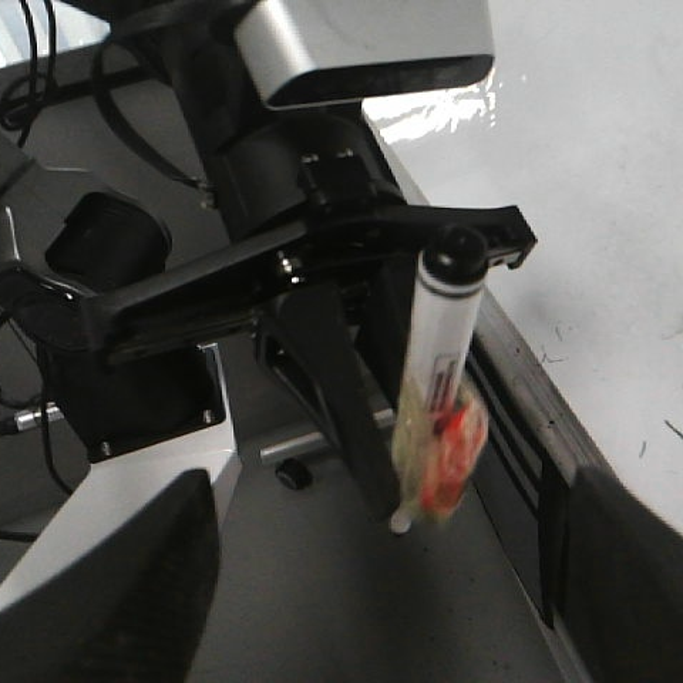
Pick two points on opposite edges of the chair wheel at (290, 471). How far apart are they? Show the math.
Physical size ≈ 6.6 cm
Opposite edges: (281, 462), (306, 487)
Size in the image = √((306 − 281)² + (487 − 462)²) = 35 px
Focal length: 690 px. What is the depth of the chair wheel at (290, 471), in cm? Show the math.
Depth = focal length × physical size ÷ size in the image = 690 × 6.6 ÷ 35 = 130.1 cm
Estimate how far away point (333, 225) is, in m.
0.199
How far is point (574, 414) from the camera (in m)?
0.313
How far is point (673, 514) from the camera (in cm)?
26.3
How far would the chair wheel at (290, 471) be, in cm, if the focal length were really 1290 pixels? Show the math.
Depth = focal length × physical size ÷ size in the image = 1290 × 6.6 ÷ 35 = 243.3 cm
